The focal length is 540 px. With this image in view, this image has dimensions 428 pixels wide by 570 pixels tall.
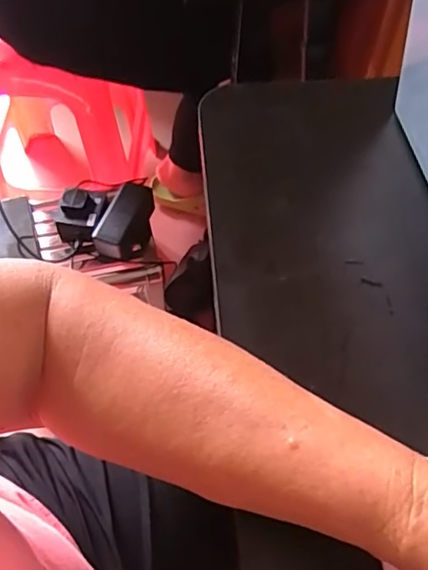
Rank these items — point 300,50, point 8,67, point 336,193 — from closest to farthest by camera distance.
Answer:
point 336,193 → point 300,50 → point 8,67

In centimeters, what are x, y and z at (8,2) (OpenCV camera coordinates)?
(-32.9, -44.7, 89.7)

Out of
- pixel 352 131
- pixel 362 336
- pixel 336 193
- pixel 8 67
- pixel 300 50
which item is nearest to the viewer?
pixel 362 336

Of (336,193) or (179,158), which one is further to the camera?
(179,158)

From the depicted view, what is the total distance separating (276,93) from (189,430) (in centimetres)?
31.9

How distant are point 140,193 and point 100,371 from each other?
2.229 feet

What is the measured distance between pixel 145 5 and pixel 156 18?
0.047m

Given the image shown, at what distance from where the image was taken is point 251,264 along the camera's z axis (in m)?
0.360

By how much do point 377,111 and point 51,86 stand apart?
0.721 meters

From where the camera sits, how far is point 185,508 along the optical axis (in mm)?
433

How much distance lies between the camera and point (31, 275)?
0.283m

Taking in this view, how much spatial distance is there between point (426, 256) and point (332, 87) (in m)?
0.180

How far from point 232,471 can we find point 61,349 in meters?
0.105

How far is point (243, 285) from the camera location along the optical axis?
0.353 meters

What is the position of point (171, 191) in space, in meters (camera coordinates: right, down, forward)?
(-0.107, -0.224, 1.352)

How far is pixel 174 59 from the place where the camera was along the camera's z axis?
117.5 cm

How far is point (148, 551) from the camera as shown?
42.4cm

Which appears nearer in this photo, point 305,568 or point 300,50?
point 305,568

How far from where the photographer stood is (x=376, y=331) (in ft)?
1.092

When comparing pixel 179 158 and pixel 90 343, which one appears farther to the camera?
pixel 179 158

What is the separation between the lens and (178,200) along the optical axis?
1362 millimetres

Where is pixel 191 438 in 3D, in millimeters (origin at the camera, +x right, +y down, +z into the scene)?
(-10, 70, 241)

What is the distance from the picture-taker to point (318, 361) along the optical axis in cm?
32.4
